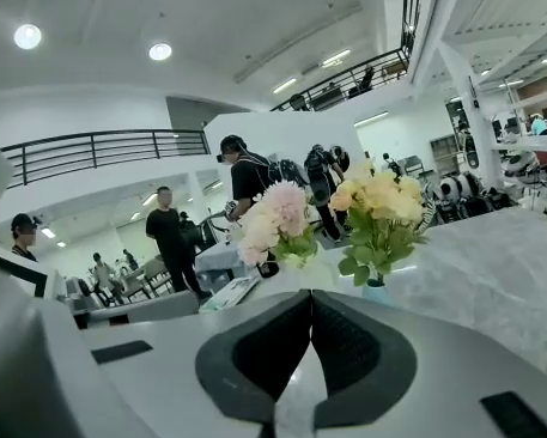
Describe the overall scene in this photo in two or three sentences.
A black gripper reaches over a pale surface toward two bunches of flowers in a large, bright indoor space. Several people in dark clothing stand in the background, some wearing gear on their heads or backs. An upper level with black railings runs above the room.
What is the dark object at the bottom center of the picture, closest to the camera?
It is a black two-fingered gripper.
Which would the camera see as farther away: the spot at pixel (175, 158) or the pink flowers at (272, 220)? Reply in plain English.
The more distant is the spot at pixel (175, 158).
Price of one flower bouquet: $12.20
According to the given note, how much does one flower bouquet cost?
$12.20
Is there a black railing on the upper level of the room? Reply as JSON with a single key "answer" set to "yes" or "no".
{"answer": "yes"}
